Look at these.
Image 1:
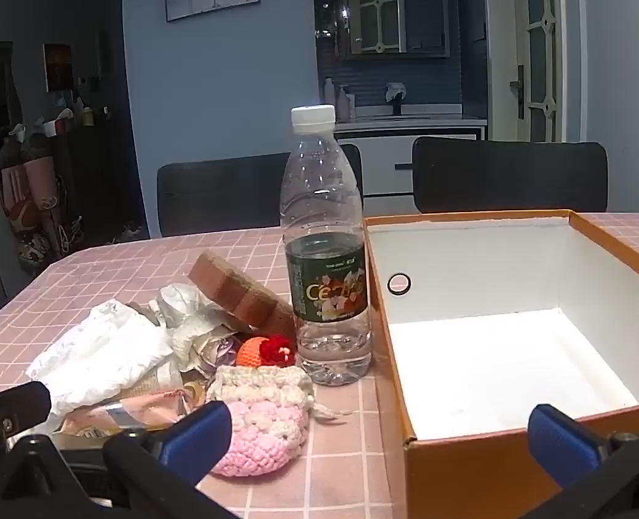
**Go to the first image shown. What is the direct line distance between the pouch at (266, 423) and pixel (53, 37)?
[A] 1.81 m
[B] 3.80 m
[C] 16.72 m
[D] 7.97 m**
[B] 3.80 m

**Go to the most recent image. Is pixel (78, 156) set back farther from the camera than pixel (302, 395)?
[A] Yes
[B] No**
[A] Yes

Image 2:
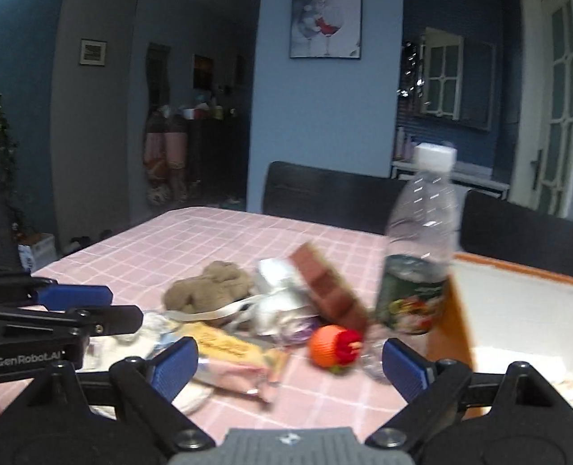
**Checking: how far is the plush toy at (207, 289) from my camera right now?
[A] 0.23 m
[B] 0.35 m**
[B] 0.35 m

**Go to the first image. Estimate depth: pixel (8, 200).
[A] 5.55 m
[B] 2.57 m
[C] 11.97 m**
[B] 2.57 m

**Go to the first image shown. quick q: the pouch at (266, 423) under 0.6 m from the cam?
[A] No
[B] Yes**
[B] Yes

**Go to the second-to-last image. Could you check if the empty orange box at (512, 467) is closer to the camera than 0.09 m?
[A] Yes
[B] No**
[B] No

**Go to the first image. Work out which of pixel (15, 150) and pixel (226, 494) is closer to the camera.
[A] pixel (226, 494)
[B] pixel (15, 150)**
[A] pixel (226, 494)

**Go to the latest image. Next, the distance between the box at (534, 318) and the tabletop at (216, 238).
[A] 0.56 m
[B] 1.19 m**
[A] 0.56 m

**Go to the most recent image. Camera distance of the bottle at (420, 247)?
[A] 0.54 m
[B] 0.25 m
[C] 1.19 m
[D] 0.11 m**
[B] 0.25 m

